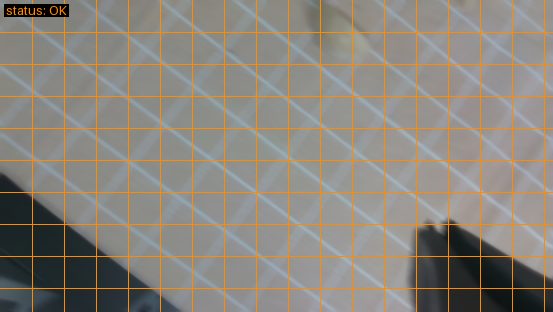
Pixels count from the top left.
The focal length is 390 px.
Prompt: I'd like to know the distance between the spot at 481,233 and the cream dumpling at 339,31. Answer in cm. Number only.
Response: 21.7

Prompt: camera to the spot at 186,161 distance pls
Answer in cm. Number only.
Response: 32.4

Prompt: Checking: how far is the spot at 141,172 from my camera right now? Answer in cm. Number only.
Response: 31.9

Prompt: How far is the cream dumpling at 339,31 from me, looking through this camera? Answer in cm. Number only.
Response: 34.2

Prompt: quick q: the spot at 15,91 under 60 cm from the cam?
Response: Yes.

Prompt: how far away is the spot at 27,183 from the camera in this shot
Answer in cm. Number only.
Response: 30.9

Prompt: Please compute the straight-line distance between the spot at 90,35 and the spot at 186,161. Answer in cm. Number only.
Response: 12.8

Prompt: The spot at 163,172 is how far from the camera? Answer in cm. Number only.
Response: 32.1

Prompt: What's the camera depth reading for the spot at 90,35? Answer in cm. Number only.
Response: 32.3

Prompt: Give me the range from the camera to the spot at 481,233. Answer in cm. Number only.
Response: 35.0

